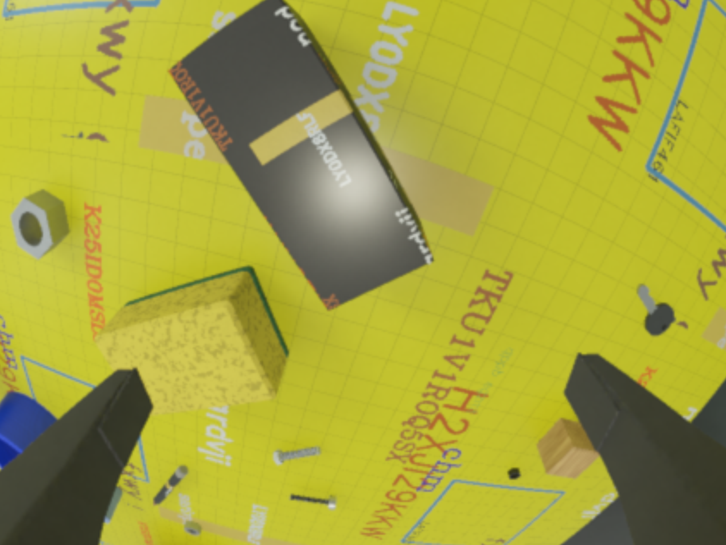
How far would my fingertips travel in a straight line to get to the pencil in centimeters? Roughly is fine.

28 cm.

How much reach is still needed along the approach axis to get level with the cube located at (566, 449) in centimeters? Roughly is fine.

7 cm.

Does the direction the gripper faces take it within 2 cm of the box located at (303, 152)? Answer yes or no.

No.

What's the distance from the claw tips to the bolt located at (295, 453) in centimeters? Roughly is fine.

19 cm.

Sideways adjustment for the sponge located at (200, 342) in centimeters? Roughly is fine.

7 cm to the left.

